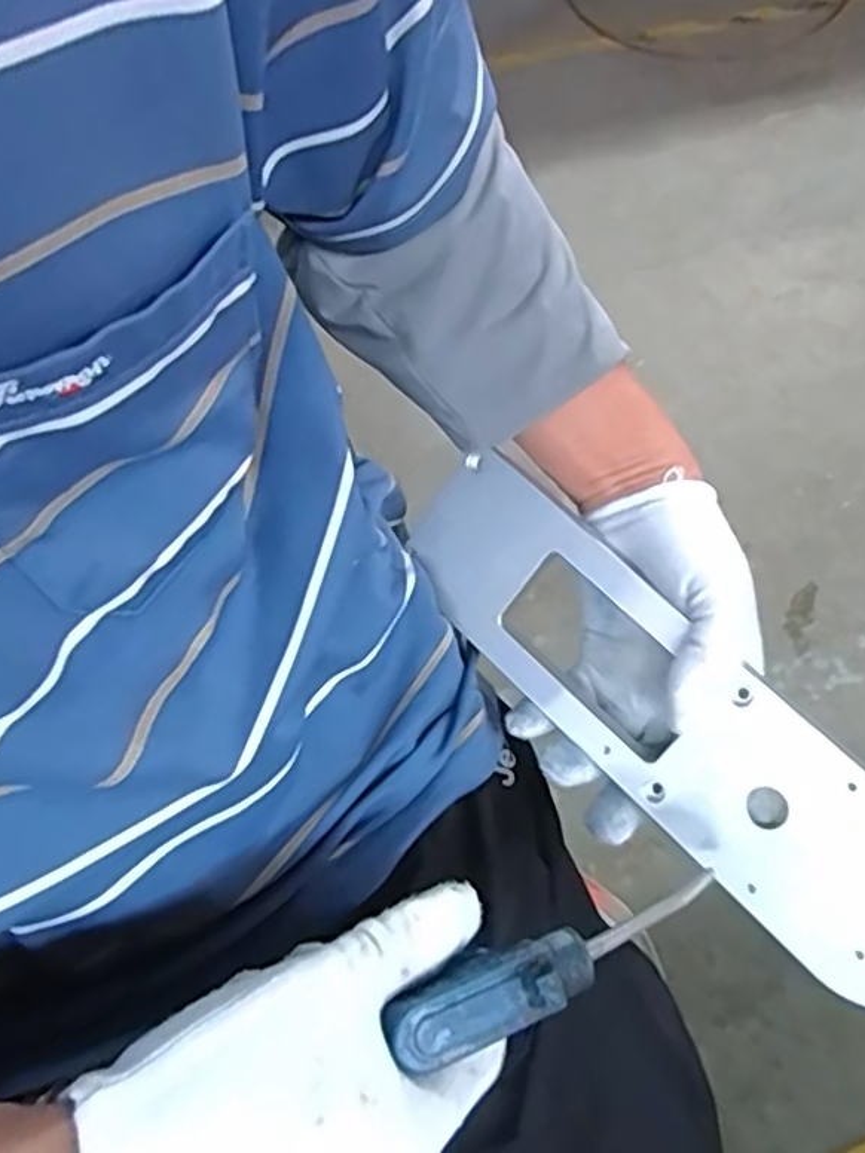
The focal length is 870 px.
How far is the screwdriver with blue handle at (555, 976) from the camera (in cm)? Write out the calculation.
Endpoints: (385, 1037), (710, 882)
Physical span ≈ 11.5 cm
Span in pixels = √((710 - 385)² + (1037 - 882)²) = 360 px
Distance from the camera = focal length × physical span / span in pixels = 870 × 11.5 / 360 = 27.8 cm
